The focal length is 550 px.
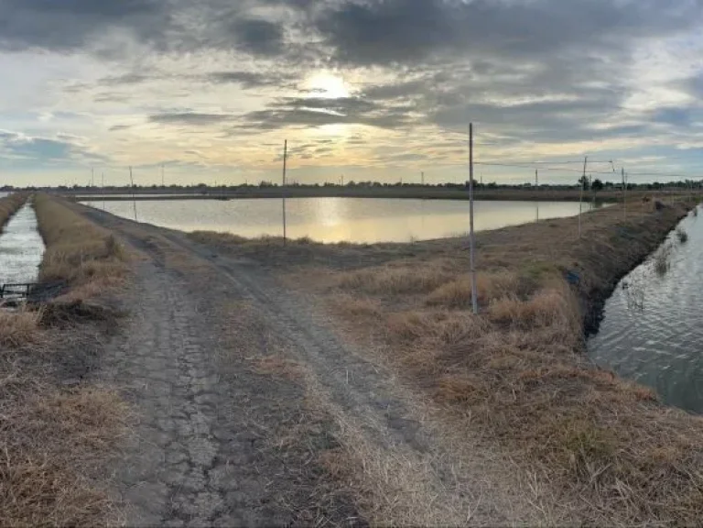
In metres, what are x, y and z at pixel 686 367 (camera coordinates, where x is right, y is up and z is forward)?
(8.46, -2.60, 14.02)

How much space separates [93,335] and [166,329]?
1750 millimetres

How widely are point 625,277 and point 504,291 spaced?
16.2m

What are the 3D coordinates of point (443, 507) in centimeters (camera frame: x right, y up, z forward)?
(95, -251, 573)

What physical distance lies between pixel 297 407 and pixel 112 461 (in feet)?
8.89

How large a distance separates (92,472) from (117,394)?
2.30m

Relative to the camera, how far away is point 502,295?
14.5 meters

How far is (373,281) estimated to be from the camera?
17391mm

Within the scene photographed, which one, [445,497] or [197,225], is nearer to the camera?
[445,497]

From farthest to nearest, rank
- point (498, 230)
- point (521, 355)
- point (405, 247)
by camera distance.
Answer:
point (498, 230) → point (405, 247) → point (521, 355)

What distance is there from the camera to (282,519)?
220 inches

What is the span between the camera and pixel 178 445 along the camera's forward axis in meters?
6.98

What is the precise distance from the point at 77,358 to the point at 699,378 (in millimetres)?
13625

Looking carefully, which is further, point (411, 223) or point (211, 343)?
point (411, 223)

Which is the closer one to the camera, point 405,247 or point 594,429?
point 594,429

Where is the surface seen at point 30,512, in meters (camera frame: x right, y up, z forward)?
(-3.03, -2.35, 5.24)

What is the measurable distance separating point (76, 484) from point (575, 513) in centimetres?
514

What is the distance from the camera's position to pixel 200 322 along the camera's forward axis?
13.3 m

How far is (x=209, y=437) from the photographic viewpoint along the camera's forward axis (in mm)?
7258

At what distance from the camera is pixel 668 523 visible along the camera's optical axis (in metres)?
5.44

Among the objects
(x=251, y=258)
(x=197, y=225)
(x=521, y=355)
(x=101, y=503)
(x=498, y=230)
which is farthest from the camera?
(x=197, y=225)

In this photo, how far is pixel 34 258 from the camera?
34750mm

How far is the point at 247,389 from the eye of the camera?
8.98 meters
